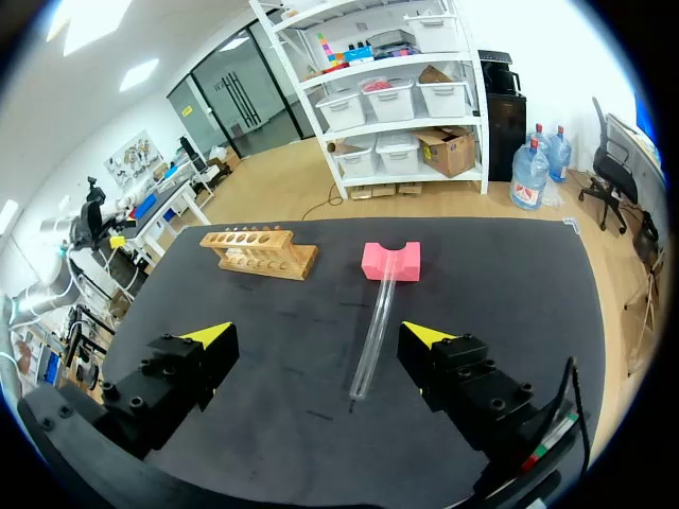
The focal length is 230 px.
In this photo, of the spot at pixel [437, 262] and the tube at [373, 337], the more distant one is the spot at pixel [437, 262].
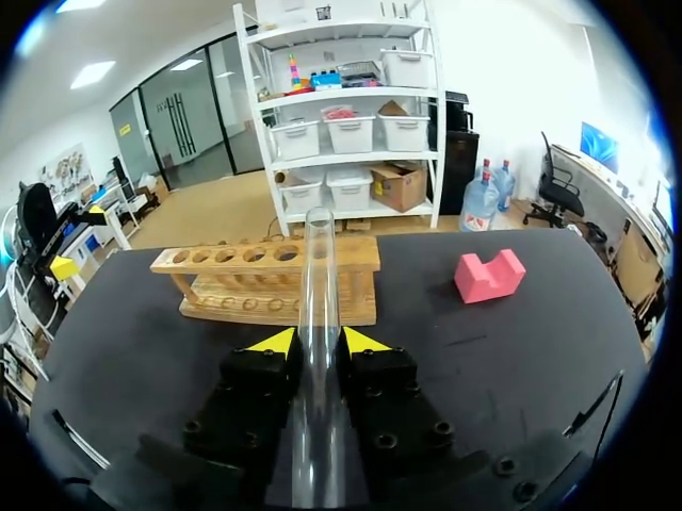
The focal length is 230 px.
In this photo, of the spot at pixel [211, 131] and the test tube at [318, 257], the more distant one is the spot at pixel [211, 131].
